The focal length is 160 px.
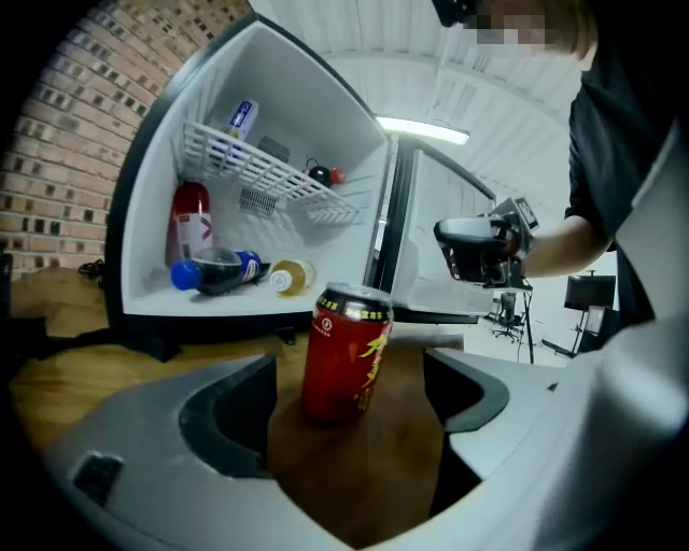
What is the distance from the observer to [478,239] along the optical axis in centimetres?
18.9

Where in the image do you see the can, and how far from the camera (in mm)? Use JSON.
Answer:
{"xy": [347, 350], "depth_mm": 117}

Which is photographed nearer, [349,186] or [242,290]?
[242,290]

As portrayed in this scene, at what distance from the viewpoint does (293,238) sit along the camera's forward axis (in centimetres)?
46.5

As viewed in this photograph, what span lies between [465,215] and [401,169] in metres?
0.256

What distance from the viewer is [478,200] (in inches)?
17.03

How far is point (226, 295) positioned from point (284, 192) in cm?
27.5

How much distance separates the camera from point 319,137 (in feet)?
1.293

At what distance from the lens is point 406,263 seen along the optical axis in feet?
1.171

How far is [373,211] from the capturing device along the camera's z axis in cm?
36.7

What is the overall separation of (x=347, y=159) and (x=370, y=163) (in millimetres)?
92

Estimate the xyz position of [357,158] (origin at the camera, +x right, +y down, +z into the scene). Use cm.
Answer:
(3.2, -32.3, 40.0)

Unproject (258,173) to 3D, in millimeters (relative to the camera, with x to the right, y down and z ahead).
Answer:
(-182, -208, 283)

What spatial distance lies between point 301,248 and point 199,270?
0.328 m

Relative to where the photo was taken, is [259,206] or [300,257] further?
[300,257]

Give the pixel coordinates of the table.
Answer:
[366, 485]

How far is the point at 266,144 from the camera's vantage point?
0.337 meters

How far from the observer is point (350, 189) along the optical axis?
41.3 centimetres

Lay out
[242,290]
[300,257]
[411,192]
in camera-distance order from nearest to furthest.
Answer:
1. [242,290]
2. [411,192]
3. [300,257]
